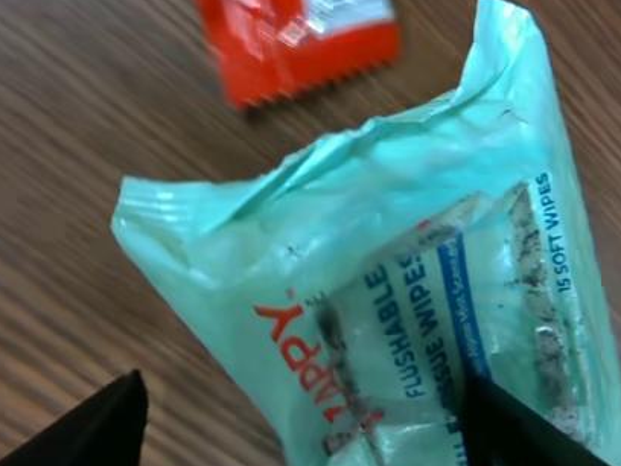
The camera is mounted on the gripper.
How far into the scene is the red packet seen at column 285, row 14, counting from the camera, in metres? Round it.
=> 0.08
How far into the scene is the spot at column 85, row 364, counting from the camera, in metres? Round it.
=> 0.11
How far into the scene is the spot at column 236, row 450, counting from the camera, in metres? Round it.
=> 0.12
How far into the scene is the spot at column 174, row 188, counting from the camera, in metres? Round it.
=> 0.09
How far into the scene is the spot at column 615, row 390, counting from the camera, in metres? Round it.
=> 0.12
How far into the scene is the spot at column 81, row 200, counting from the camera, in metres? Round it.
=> 0.10
